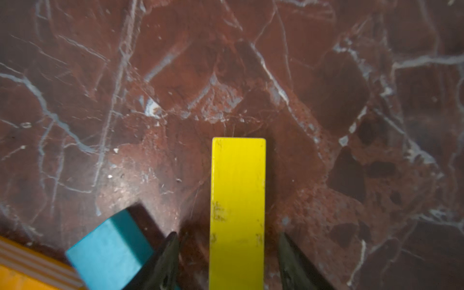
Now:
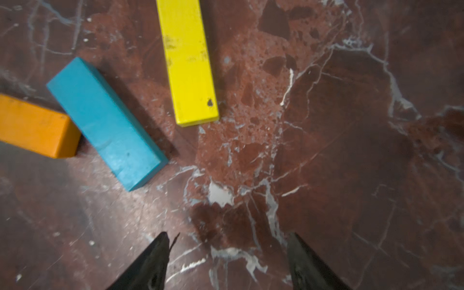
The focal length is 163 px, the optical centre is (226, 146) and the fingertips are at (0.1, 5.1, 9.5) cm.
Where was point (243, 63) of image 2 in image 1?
[305, 228]
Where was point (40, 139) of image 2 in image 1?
out of view
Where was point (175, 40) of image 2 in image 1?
[227, 211]
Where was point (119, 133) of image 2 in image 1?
out of view
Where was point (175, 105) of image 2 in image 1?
out of view
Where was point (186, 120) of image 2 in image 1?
out of view
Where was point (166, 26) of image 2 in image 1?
[218, 189]
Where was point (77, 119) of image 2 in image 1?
out of view
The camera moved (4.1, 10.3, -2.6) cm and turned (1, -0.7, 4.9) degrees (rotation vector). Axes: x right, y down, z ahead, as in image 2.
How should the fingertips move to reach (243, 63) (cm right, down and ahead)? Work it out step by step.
Same point in image 1: (305, 228)
Lens distortion: small
Without the rotation = (305, 228) rotated by (-1, 0.7, -4.9) degrees = (315, 225)
Disparity in y = 225 - 63 = 162 px
Pixels from centre = 225 - 146 = 79 px
Depth = (focal length * move down - pixels from centre * move ahead) / disparity = (163 * 10.3 - 79 * (-2.6)) / 162 = (1678.9 - (-205.4)) / 162 = 1884.3 / 162 = 11.6 cm
Right of the camera ~ 1.2 cm
Down from the camera ~ -5.4 cm
From the fingertips = (right, down, depth) - fingertips = (1.2, -5.4, 11.6) - (0.1, 5.1, 9.5) = (1.1, -10.5, 2.1) cm
Between the fingers? no
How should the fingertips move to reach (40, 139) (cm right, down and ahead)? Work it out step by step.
Same point in image 1: out of view, so can't triangulate
Depth ~ 11.1 cm
Right of the camera = (x - centre x) * depth / focal length = (40 - 226) * 11.1 / 163 = -12.7 cm
Down from the camera = (y - centre y) * depth / focal length = (139 - 146) * 11.1 / 163 = -0.5 cm
From the fingertips = (right, down, depth) - fingertips = (-12.7, -0.5, 11.1) - (0.1, 5.1, 9.5) = (-12.8, -5.6, 1.6) cm
Between the fingers? no
